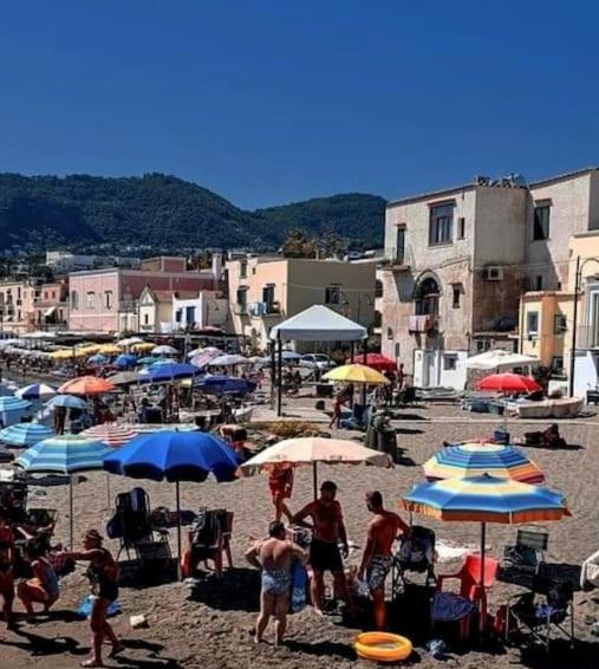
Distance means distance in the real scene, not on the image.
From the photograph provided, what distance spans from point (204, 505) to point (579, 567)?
6.87 meters

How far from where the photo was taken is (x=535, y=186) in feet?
144

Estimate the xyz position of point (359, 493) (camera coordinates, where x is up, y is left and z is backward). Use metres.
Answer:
(-3.08, -1.17, -16.34)

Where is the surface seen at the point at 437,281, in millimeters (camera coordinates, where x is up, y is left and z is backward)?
(2940, -7730, -46613)

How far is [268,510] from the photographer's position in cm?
1494

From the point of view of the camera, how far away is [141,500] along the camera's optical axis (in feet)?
39.4

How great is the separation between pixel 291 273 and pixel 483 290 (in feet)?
62.2

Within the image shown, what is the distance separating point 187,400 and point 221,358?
2341mm

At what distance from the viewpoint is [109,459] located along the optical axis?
1060 centimetres

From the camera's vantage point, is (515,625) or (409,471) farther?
(409,471)

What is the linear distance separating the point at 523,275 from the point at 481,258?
2.52 meters

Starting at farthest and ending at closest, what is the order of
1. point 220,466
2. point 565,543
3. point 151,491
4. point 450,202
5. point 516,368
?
1. point 450,202
2. point 516,368
3. point 151,491
4. point 565,543
5. point 220,466

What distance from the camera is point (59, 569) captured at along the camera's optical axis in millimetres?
11335

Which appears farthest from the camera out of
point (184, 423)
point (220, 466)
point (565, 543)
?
point (184, 423)

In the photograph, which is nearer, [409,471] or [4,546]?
[4,546]

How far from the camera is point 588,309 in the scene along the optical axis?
1400 inches

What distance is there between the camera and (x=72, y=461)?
38.0 ft

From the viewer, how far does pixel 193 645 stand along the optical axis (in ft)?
29.5

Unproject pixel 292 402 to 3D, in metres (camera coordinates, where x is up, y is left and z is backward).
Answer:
(-2.74, 0.28, -33.90)

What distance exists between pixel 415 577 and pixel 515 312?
35522mm

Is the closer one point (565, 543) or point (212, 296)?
point (565, 543)

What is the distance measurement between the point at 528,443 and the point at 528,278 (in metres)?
23.0

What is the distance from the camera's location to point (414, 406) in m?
33.3
